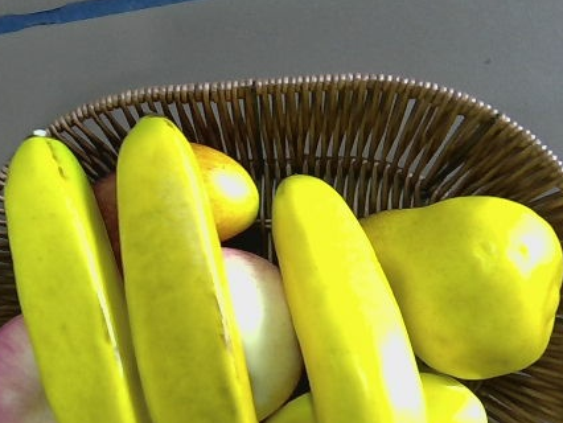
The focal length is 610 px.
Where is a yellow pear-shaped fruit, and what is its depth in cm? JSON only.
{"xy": [471, 263], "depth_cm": 23.8}
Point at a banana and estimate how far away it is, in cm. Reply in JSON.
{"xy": [69, 283], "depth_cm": 23.6}
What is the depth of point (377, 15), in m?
0.310
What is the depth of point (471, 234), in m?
0.241
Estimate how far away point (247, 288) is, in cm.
25.7
